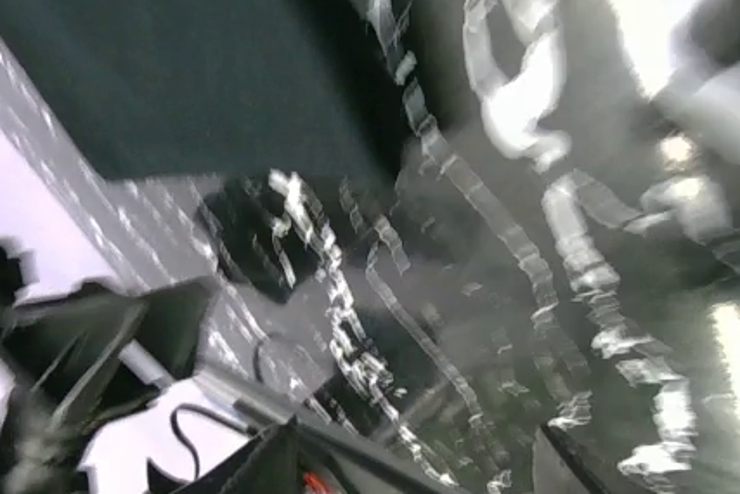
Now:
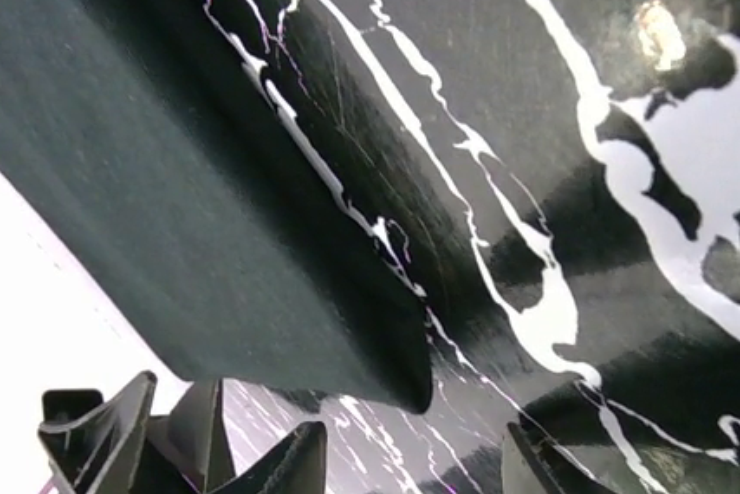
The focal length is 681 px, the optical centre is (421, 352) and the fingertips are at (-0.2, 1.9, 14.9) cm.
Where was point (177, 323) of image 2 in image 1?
[115, 104]
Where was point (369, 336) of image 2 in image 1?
[355, 113]
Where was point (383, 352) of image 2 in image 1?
[365, 130]
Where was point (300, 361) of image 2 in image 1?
[270, 138]
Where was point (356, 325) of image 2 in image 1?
[346, 101]
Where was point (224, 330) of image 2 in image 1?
[177, 108]
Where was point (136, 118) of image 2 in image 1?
out of view
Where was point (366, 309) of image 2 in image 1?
[355, 83]
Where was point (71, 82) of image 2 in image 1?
out of view
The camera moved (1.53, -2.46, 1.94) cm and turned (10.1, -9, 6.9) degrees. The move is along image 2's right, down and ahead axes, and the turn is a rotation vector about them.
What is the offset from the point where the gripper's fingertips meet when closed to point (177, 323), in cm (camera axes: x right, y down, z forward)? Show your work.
Same point in image 1: (115, 104)
Lens distortion: small
With the camera's turn undone = (115, 104) rotated by (-10.1, 9, -6.9) degrees = (228, 271)
Parallax in y = 271 - 323 = -52 px
Pixels from centre = 271 - 352 = -81 px
Depth = (focal length * move down - pixels from centre * move ahead) / parallax = (681 * (-2.46) - (-81) * 1.94) / (-52) = (-1675.26 - (-157.14)) / (-52) = -1518.12 / (-52) = 29.2 cm
Right of the camera = (x - centre x) * depth / focal length = (177 - 421) * 29.2 / 681 = -10.5 cm
Down from the camera = (y - centre y) * depth / focal length = (323 - 352) * 29.2 / 681 = -1.2 cm
Offset = (right, down, depth) - fingertips = (-10.5, -1.2, 29.2) - (-0.2, 1.9, 14.9) = (-10.3, -3.1, 14.3) cm
Would closing now pinch that exact spot? no
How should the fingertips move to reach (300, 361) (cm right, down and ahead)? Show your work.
Same point in image 1: (270, 138)
Lens distortion: small
With the camera's turn undone = (270, 138) rotated by (-10.1, 9, -6.9) degrees = (367, 280)
Parallax in y = 280 - 361 = -81 px
Pixels from centre = 280 - 352 = -72 px
Depth = (focal length * move down - pixels from centre * move ahead) / parallax = (681 * (-2.46) - (-72) * 1.94) / (-81) = (-1675.26 - (-139.68)) / (-81) = -1535.58 / (-81) = 19.0 cm
Right of the camera = (x - centre x) * depth / focal length = (300 - 421) * 19.0 / 681 = -3.4 cm
Down from the camera = (y - centre y) * depth / focal length = (361 - 352) * 19.0 / 681 = 0.3 cm
Offset = (right, down, depth) - fingertips = (-3.4, 0.3, 19.0) - (-0.2, 1.9, 14.9) = (-3.2, -1.6, 4.1) cm
Would closing now pinch that exact spot? no
